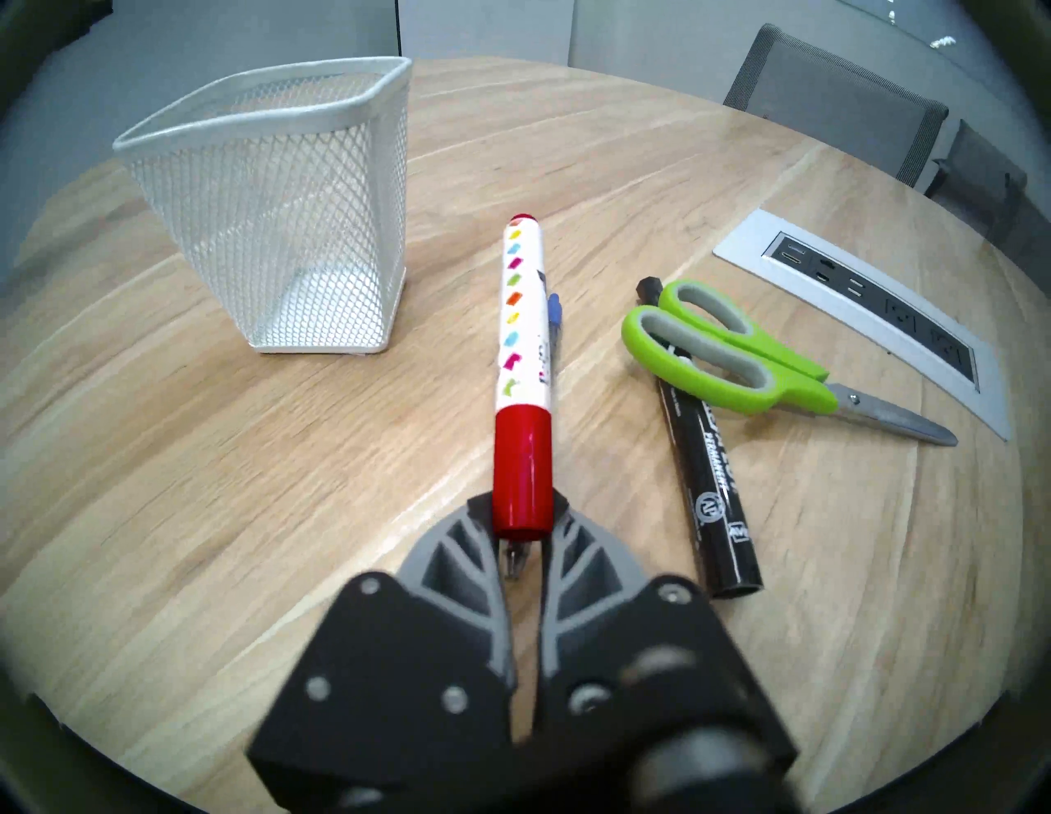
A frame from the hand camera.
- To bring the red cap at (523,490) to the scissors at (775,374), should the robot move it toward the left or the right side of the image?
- right
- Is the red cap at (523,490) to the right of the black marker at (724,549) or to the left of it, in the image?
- left
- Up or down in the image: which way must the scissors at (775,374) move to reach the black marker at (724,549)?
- down
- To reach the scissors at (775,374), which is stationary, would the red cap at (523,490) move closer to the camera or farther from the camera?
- farther
